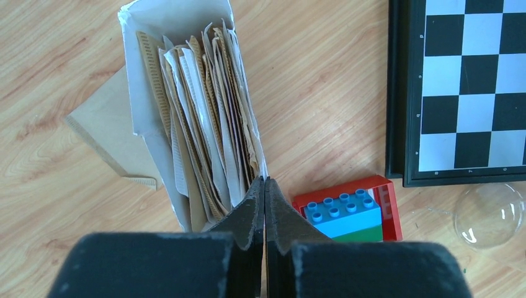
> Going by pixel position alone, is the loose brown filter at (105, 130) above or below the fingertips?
In the 2D image, the loose brown filter at (105, 130) is above the fingertips.
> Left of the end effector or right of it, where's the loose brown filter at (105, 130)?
From what I can see, left.
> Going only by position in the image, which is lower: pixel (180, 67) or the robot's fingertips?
The robot's fingertips are lower in the image.
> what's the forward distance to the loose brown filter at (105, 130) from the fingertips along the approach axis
Looks like 4.2in.
